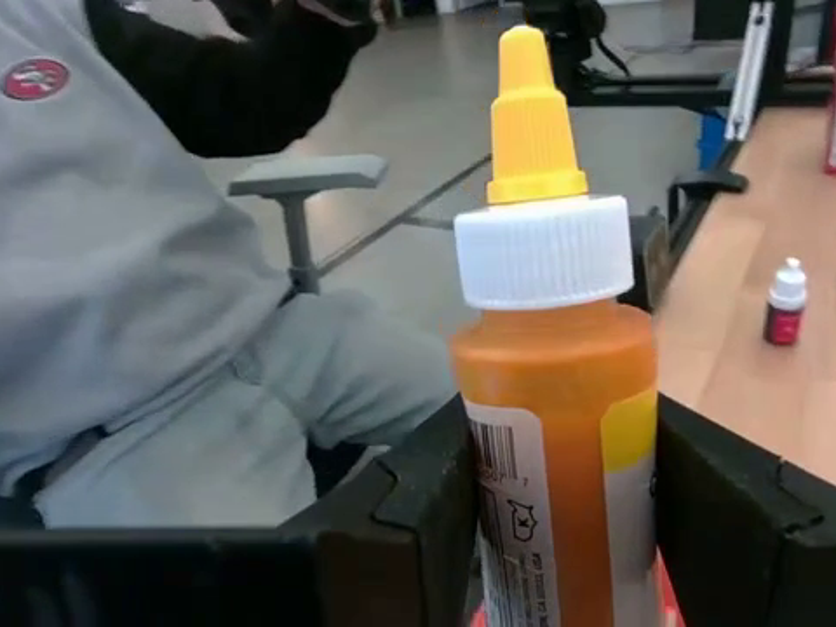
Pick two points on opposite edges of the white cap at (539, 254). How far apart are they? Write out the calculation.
Real size ≈ 2.6 cm
Edge pixels: (458, 264), (629, 245)
Size in the image = √((629 - 458)² + (264 - 245)²) = 172 px
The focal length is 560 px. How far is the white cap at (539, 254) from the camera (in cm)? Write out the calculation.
Distance = focal length · real size / size in the image = 560 · 2.6 / 172 = 8.5 cm
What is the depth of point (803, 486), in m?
0.066
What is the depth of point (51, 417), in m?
0.520
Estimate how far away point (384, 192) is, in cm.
293.7
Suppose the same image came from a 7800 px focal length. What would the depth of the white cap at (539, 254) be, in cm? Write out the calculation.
Distance = focal length · real size / size in the image = 7800 · 2.6 / 172 = 117.9 cm
